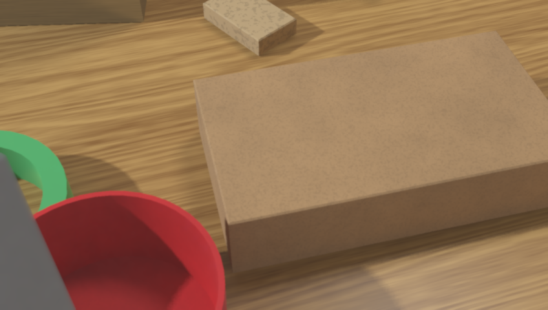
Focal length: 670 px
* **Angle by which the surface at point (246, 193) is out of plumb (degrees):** 90°
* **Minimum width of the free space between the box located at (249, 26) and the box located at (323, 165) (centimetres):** 6 cm
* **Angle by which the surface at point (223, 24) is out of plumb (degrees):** 0°
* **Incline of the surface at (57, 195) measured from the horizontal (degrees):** 0°
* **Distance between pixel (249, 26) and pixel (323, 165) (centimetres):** 15 cm
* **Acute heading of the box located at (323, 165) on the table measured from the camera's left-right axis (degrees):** 14°
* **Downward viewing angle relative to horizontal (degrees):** 48°
